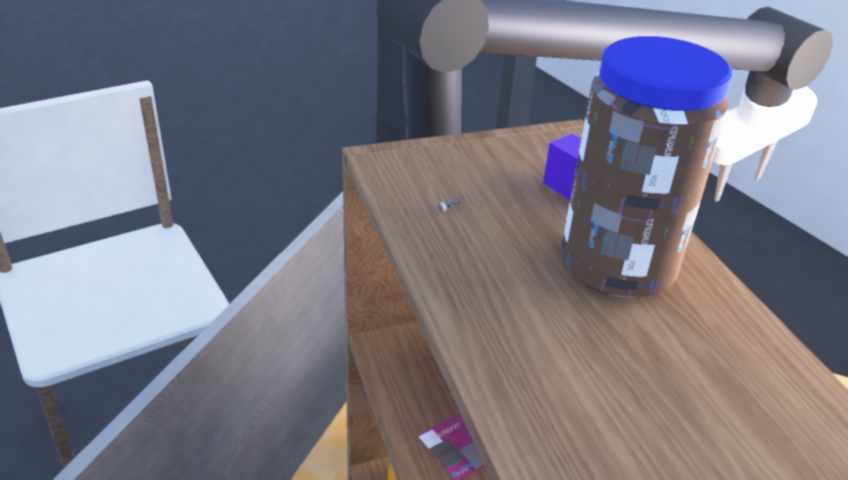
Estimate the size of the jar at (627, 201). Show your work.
Actual span ≈ 15.6 cm
Edge pixels: (601, 291), (676, 39)
Span in the image = √((676 - 601)² + (291 - 39)²) = 263 px
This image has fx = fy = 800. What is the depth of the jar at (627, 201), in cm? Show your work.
Distance = focal length · actual span / span in the image = 800 · 15.6 / 263 = 47.5 cm
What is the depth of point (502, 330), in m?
0.474
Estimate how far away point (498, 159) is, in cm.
63.6
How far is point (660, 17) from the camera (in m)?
0.779
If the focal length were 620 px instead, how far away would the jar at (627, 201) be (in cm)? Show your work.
Distance = focal length · actual span / span in the image = 620 · 15.6 / 263 = 36.8 cm
